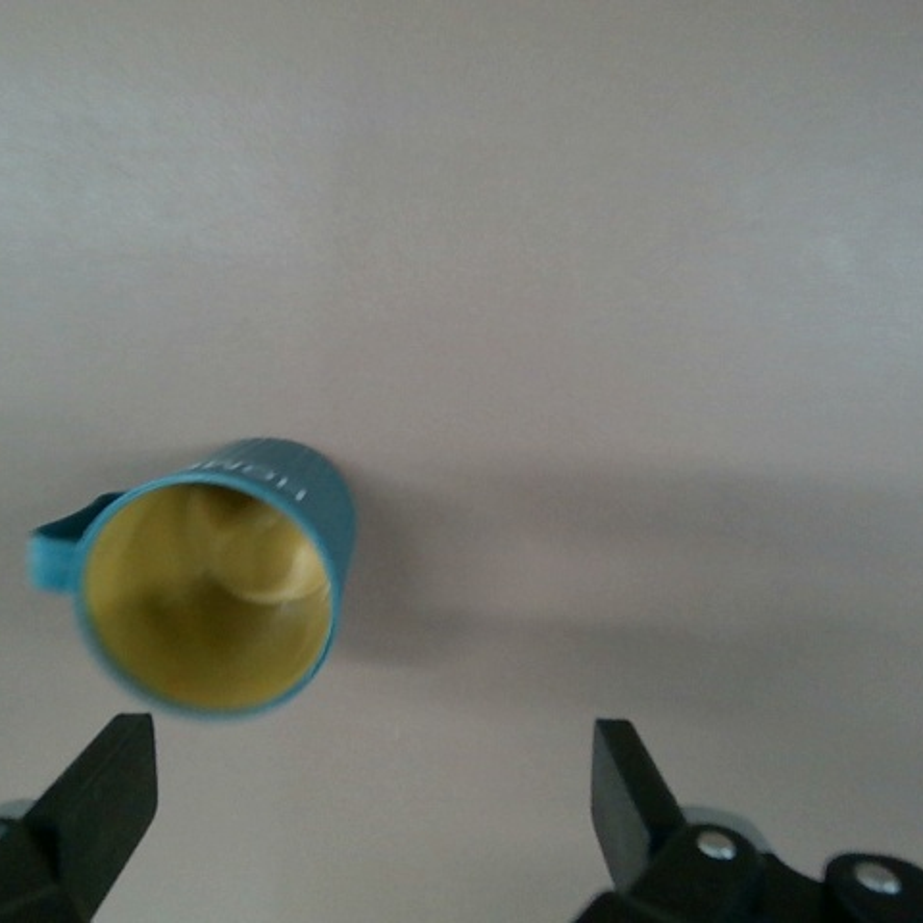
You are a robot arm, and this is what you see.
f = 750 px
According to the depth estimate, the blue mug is 32.3 cm from the camera.
